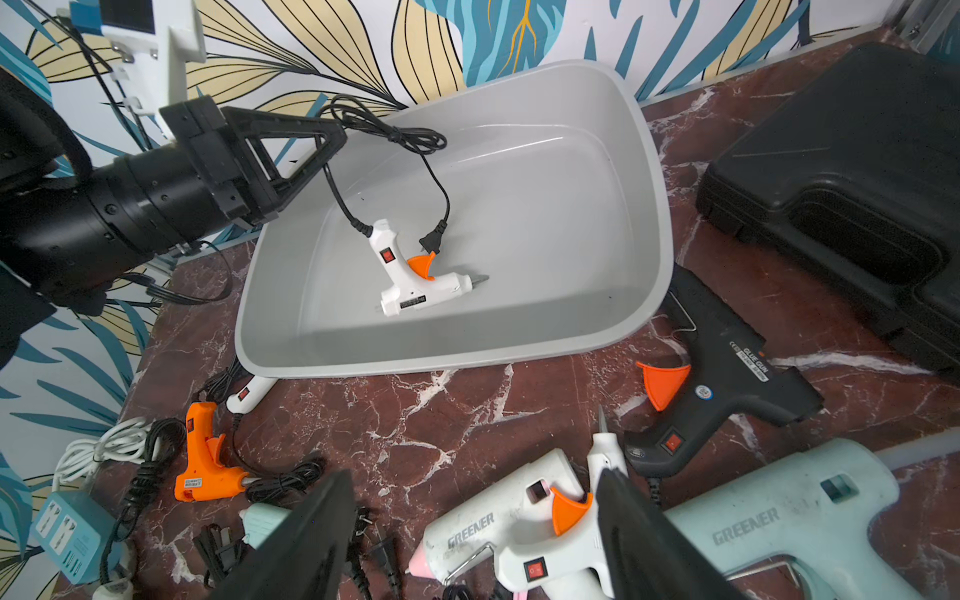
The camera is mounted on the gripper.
You're looking through the wrist camera. How would you move to aim straight at the black case @ (838, 184)? Reply in plain English.
=> Aligning the claw with the black case @ (838, 184) in the tool frame takes 28.7 centimetres right and 4.3 centimetres up.
how much do we shift the wrist sideways to center the fingers on the black glue gun @ (731, 382)
Reply in plain English.
=> The left-right offset of the black glue gun @ (731, 382) with respect to the end effector is 20.1 centimetres right.
Is the white hot melt glue gun @ (418, 290) to the gripper's left or to its right? Reply in plain English.
=> The side of the gripper that the white hot melt glue gun @ (418, 290) is on is the left.
how far in front of the tool tip is the black glue gun @ (731, 382), along the approach
Reply in plain English.
=> The approach depth from the fingertips to the black glue gun @ (731, 382) is about 14.6 centimetres.
How much farther forward along the gripper's pointing direction is the black case @ (838, 184) than the fingertips? Reply in plain English.
=> The approach depth from the fingertips to the black case @ (838, 184) is about 21.3 centimetres.
Forward gap along the gripper's pointing direction between gripper tips and the white hot melt glue gun @ (418, 290)? Reply in plain English.
=> Counting only the direction the gripper points, the white hot melt glue gun @ (418, 290) is ahead of the jaw tips by 25.3 centimetres.
